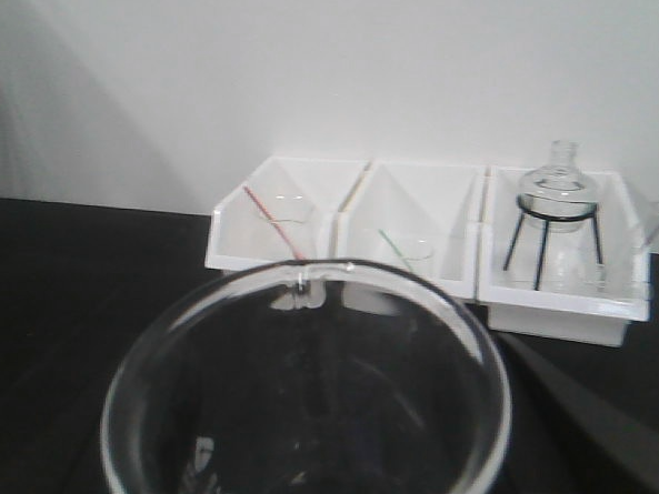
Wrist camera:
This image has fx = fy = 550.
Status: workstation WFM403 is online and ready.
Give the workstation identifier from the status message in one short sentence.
The workstation identifier is WFM403.
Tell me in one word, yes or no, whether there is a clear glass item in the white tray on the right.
Yes
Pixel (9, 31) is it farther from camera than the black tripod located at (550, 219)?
yes
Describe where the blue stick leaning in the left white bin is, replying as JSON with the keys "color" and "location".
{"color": "red, not blue", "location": "leaning in the left white bin"}
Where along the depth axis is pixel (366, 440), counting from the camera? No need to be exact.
12 cm or so.
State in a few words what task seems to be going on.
Possibly handling lab glassware
